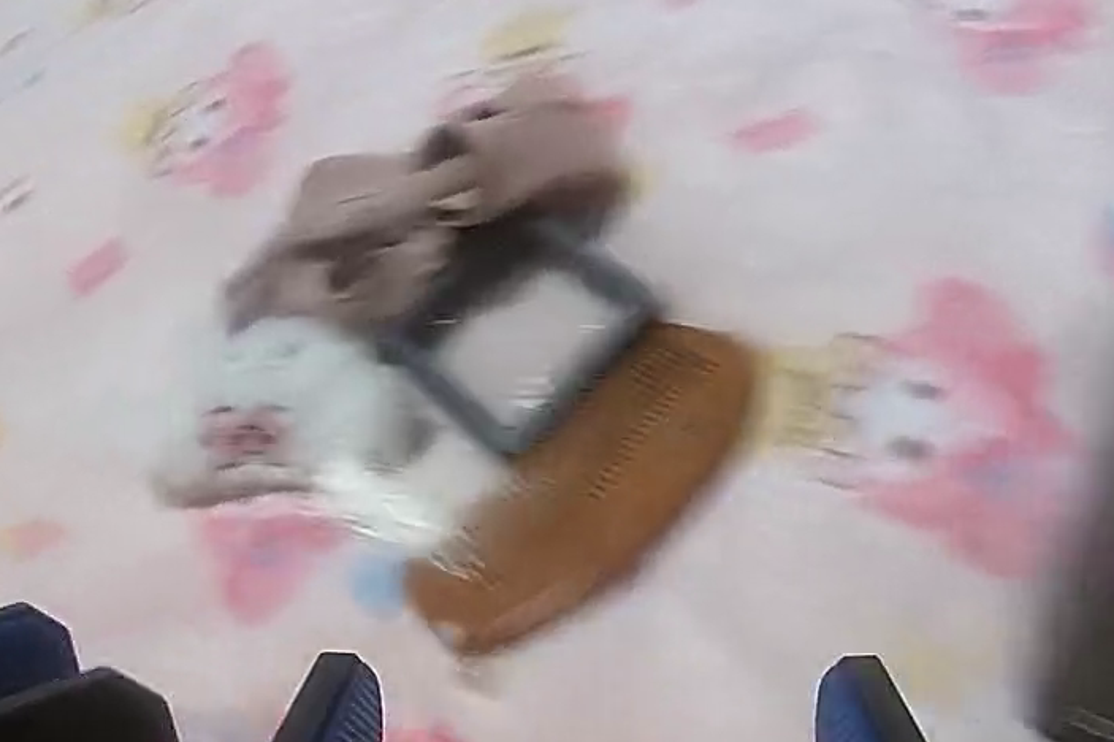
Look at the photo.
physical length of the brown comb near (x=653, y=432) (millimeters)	120
